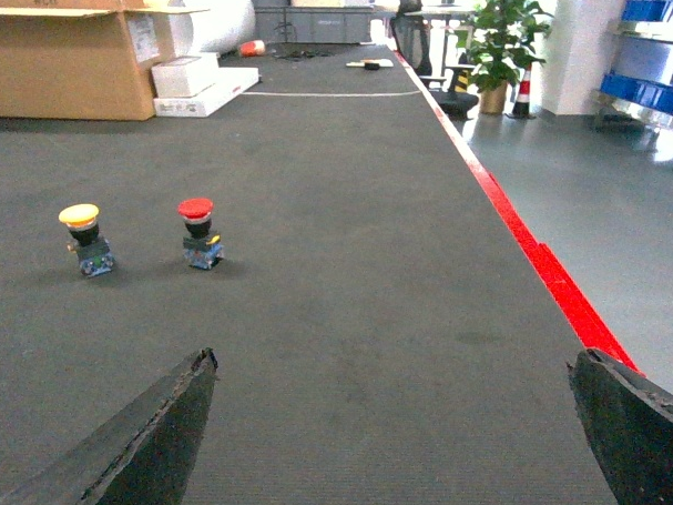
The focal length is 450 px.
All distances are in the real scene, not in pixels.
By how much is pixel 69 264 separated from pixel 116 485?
573 mm

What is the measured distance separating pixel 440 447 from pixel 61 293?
0.432 meters

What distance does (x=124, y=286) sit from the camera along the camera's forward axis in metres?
0.513

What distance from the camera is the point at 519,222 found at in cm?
66.4

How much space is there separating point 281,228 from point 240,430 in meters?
0.347

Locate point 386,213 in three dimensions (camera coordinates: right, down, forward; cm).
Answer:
(7.7, -6.0, 69.1)

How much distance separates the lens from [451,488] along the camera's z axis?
30.1cm

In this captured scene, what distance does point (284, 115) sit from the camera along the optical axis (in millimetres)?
1222

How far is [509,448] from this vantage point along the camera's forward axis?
1.067 ft

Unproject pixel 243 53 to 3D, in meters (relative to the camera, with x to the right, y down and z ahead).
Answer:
(-0.466, -0.996, 2.265)

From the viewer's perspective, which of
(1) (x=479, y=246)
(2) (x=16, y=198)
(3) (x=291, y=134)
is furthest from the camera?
(3) (x=291, y=134)

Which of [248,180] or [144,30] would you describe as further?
[144,30]

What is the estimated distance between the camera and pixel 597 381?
9.0 cm

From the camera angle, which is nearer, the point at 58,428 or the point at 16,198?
the point at 58,428

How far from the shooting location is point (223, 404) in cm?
36.5

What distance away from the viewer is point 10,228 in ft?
2.124

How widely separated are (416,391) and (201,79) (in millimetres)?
1149

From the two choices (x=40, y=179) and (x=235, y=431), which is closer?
(x=235, y=431)

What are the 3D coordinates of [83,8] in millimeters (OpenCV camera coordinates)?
(-588, -569, 1066)

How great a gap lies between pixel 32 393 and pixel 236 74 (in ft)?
4.370

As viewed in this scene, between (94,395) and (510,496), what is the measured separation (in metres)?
0.333

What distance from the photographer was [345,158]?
91.6 cm

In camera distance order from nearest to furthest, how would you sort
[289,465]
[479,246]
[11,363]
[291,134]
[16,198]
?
[289,465]
[11,363]
[479,246]
[16,198]
[291,134]
